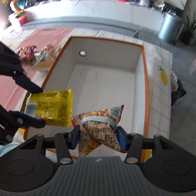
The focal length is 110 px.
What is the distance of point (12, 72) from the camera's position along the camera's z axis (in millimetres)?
122

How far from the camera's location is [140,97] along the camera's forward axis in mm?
250

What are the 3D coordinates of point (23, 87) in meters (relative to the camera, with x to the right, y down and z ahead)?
(-0.120, -0.018, 0.155)

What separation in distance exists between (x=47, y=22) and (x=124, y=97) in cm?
189.7

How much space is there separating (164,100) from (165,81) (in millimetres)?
92

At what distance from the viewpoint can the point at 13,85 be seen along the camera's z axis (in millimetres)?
357

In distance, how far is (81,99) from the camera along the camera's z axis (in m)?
0.327

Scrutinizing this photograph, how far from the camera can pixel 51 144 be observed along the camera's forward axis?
0.266 feet

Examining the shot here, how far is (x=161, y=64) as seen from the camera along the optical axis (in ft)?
1.358

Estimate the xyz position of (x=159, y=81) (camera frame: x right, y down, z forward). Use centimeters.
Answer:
(22.6, -6.5, 37.4)

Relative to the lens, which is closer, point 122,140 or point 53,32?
point 122,140

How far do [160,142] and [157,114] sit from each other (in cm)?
27.6

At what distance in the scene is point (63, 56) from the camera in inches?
11.21

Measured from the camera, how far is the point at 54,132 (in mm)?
267

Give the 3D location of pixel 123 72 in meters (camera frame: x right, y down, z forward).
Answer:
(0.086, -0.088, 0.370)

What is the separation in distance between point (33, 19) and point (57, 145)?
8.266ft

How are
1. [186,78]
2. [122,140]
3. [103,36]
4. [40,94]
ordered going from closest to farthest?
[122,140] → [40,94] → [103,36] → [186,78]

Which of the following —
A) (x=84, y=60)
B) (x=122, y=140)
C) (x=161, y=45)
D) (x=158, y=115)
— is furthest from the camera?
(x=161, y=45)

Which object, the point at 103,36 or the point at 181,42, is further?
the point at 181,42

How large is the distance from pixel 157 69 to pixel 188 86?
31.28 inches

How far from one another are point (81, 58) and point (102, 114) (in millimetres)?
287

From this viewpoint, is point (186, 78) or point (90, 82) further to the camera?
point (186, 78)

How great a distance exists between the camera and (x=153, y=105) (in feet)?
1.052
